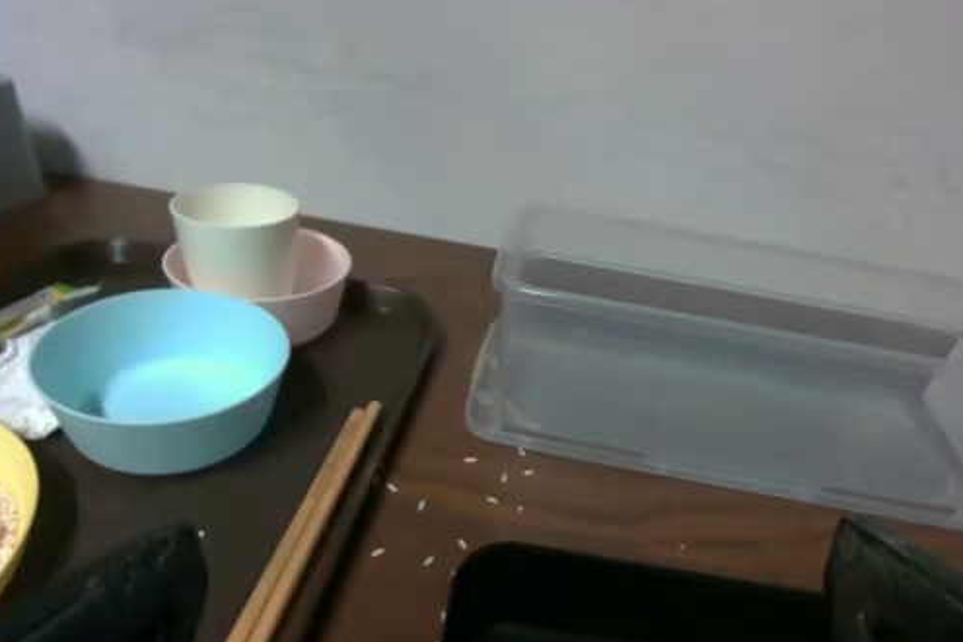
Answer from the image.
what sideways direction should the light blue bowl at pixel (x=156, y=366) move in to be centred in the image horizontally?
1. right
2. left
Answer: 1.
Look at the black tray at pixel (x=364, y=362): is the small white cup to its left or its right in the photo?
1. left
2. right
Answer: 1.
On screen, is the small white cup positioned down or up compared with the light blue bowl at pixel (x=156, y=366)?
1. down
2. up
Answer: 2.
